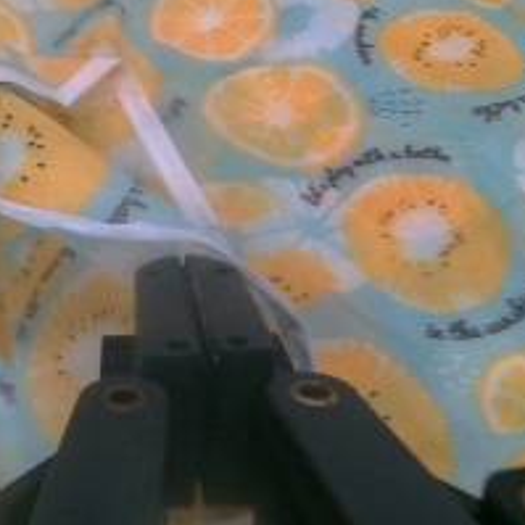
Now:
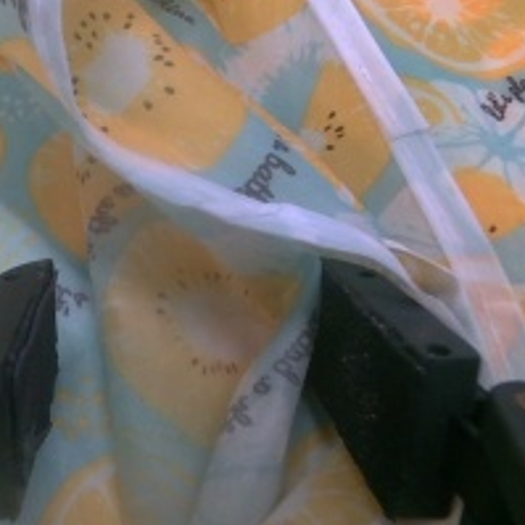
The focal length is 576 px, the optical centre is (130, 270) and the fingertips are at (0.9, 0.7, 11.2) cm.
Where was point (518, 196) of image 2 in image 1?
[326, 267]
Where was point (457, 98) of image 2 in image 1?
[281, 191]
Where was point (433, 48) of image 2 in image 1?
[266, 150]
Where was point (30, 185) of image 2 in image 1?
out of view
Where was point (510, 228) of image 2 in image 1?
[319, 293]
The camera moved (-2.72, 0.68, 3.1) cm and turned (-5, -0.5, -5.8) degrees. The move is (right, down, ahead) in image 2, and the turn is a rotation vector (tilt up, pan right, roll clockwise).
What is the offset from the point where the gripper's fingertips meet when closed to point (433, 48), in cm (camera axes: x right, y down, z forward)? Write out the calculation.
Same point in image 1: (266, 150)
Lens distortion: small
Corrected for the turn = (266, 150) rotated by (5, 0.5, 5.8) degrees = (289, 111)
Disparity in x = 289 - 433 = -144 px
Pixels from centre = 289 - 130 = 159 px
Depth = (focal length * move right - pixels from centre * move ahead) / disparity = (576 * (-2.72) - 159 * 3.1) / (-144) = (-1566.72 - 492.9) / (-144) = -2059.62 / (-144) = 14.3 cm
Right of the camera = (x - centre x) * depth / focal length = (433 - 130) * 14.3 / 576 = 7.5 cm
Down from the camera = (y - centre y) * depth / focal length = (48 - 270) * 14.3 / 576 = -5.5 cm
Offset = (right, down, depth) - fingertips = (7.5, -5.5, 14.3) - (0.9, 0.7, 11.2) = (6.6, -6.2, 3.1) cm
Between the fingers? no
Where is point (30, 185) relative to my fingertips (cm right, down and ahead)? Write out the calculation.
Same point in image 1: out of view, so can't triangulate
Estimated depth ~ 15.8 cm
Right of the camera = (x - centre x) * depth / focal length = (30 - 130) * 15.8 / 576 = -2.7 cm
Down from the camera = (y - centre y) * depth / focal length = (185 - 270) * 15.8 / 576 = -2.3 cm
Offset = (right, down, depth) - fingertips = (-2.7, -2.3, 15.8) - (0.9, 0.7, 11.2) = (-3.6, -3.0, 4.6) cm
Between the fingers? no
